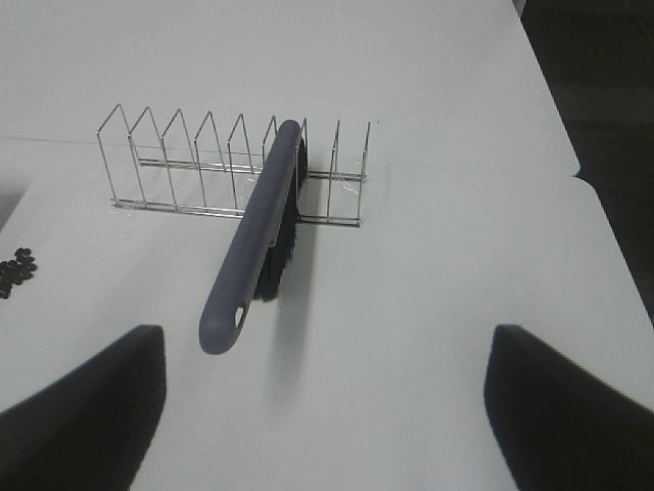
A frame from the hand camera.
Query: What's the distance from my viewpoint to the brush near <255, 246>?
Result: Roughly 416 mm.
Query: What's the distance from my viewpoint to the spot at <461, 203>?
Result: Roughly 634 mm.
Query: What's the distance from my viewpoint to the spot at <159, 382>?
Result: Roughly 116 mm.
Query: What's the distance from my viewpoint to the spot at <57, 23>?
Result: Roughly 913 mm.
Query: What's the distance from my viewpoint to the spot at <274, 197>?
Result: Roughly 471 mm.
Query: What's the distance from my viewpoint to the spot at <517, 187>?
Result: Roughly 654 mm.
